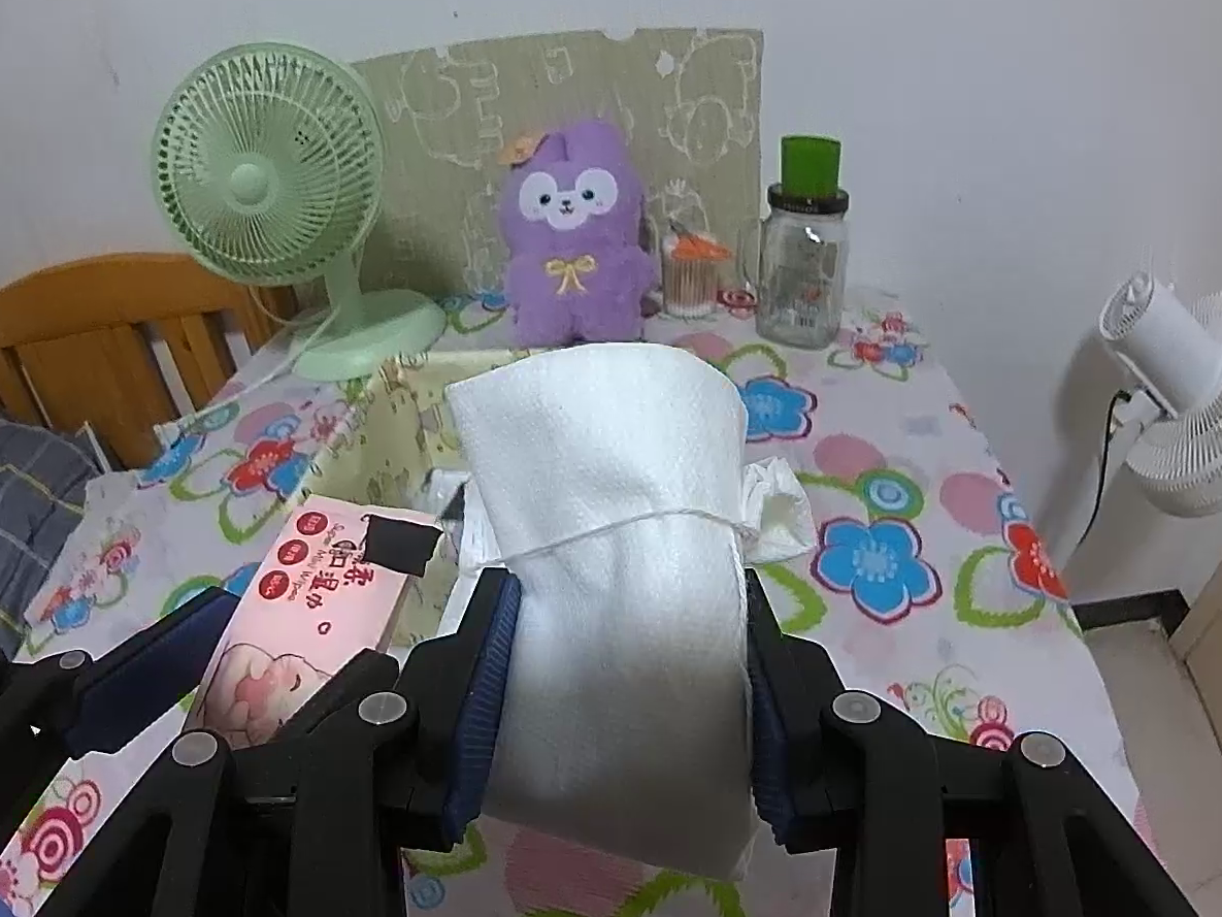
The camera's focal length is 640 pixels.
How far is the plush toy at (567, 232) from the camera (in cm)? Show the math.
Physical size ≈ 12.6 cm
Endpoints: (505, 238), (639, 227)
Size in the image = sqrt((639 - 505)^2 + (238 - 227)^2) = 134 px
Depth = focal length * physical size / size in the image = 640 * 12.6 / 134 = 60.2 cm
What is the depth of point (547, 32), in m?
0.541
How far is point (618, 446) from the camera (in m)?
0.103
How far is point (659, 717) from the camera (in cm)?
9.1
